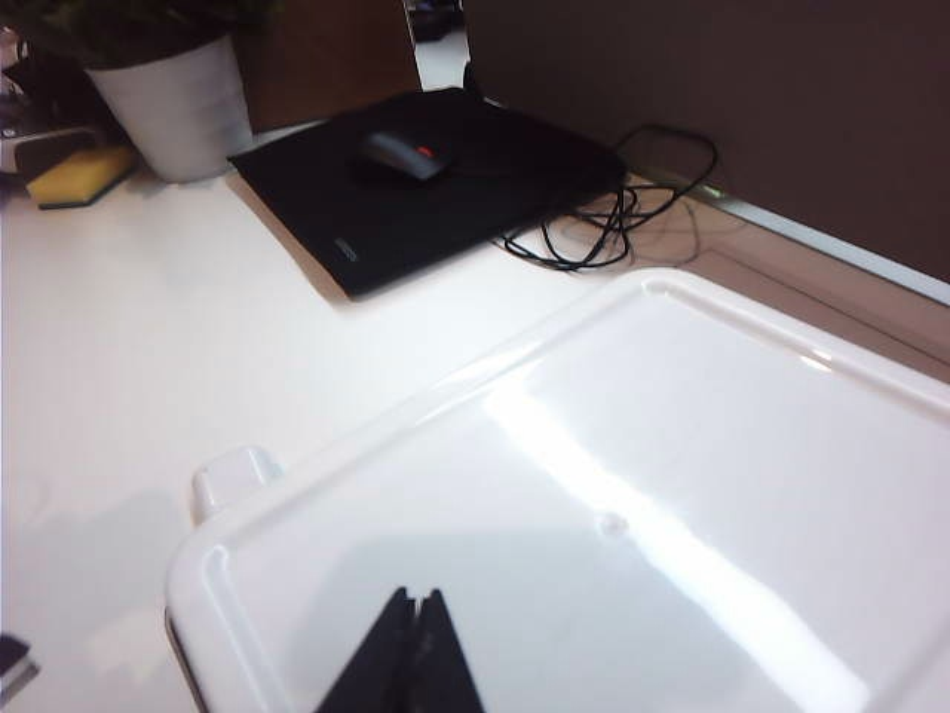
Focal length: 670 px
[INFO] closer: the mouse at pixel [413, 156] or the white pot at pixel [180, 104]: the mouse
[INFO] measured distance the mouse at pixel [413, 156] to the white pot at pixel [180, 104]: 11.4 inches
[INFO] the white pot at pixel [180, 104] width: 5.1 inches
